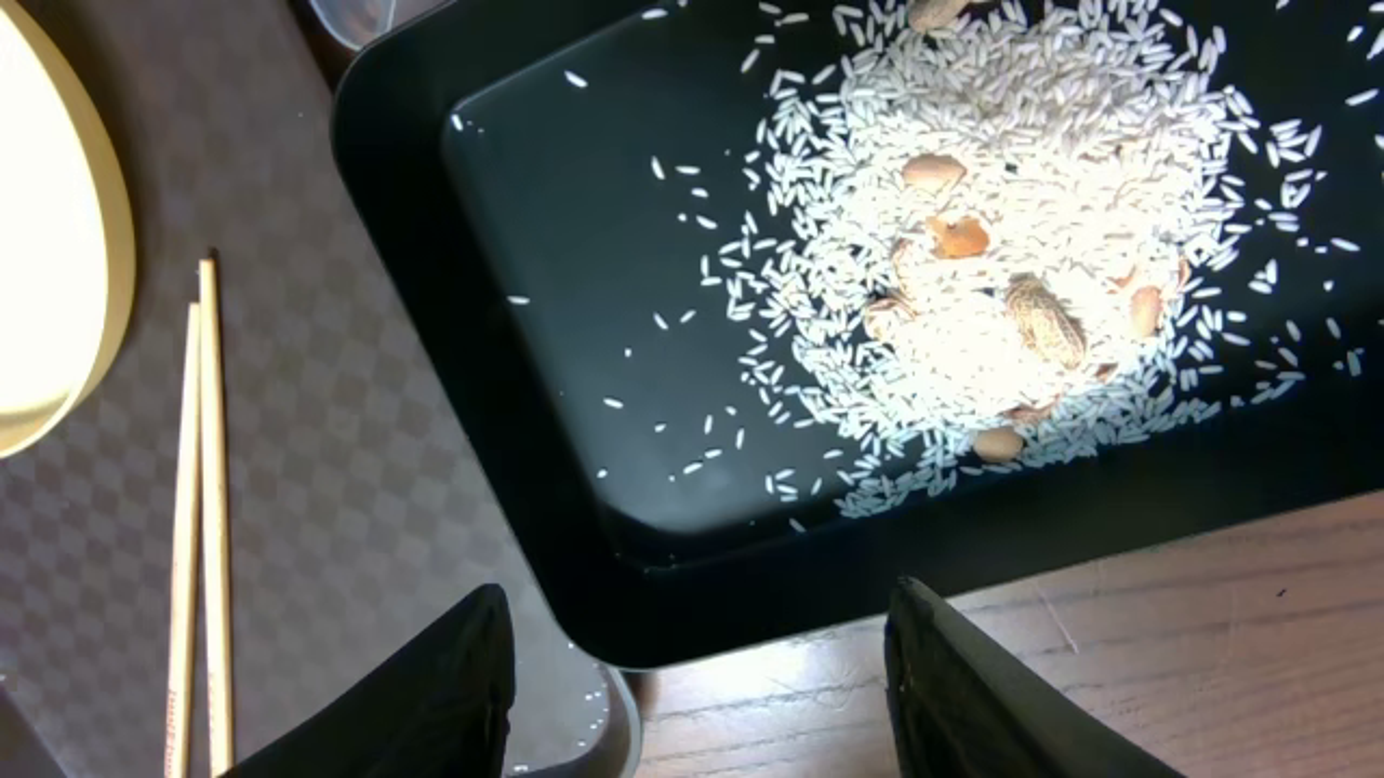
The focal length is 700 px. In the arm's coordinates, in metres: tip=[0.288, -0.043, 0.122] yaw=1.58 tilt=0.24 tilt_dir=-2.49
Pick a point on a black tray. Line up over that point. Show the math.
Black tray: pixel (515, 208)
Where the gripper would land: (747, 398)
Gap right in the image ≈ -0.073 m
Gap up in the image ≈ 0.059 m
Image right, in the arm's axes = (cos(yaw), sin(yaw)) = (cos(1.58), sin(1.58)) = (-0.009, 1.000)
Image up, in the arm's axes = (-sin(yaw), cos(yaw)) = (-1.000, -0.009)
Move = gap right × image right + gap up × image up = -0.073 × (-0.009, 1.000) + 0.059 × (-1.000, -0.009) = (-0.058, -0.074) m
Goal = tip + move = (0.288, -0.043) + (-0.058, -0.074) = (0.230, -0.117) m
Distance to move = √((-0.058)² + (-0.074)²) = 0.094 m
Lined up already (within 0.02 m)? 0.094 ≥ 0.02, so no
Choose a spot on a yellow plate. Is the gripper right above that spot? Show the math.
Yellow plate: pixel (65, 202)
Where the gripper would land: (747, 398)
Gap right in the image ≈ -0.237 m
Gap up in the image ≈ 0.061 m
Image right, in the arm's axes = (cos(yaw), sin(yaw)) = (cos(1.58), sin(1.58)) = (-0.009, 1.000)
Image up, in the arm's axes = (-sin(yaw), cos(yaw)) = (-1.000, -0.009)
Move = gap right × image right + gap up × image up = -0.237 × (-0.009, 1.000) + 0.061 × (-1.000, -0.009) = (-0.059, -0.238) m
Goal = tip + move = (0.288, -0.043) + (-0.059, -0.238) = (0.229, -0.281) m
Distance to move = √((-0.059)² + (-0.238)²) = 0.245 m
Lined up (within 0.02 m)? 0.245 ≥ 0.02, so no
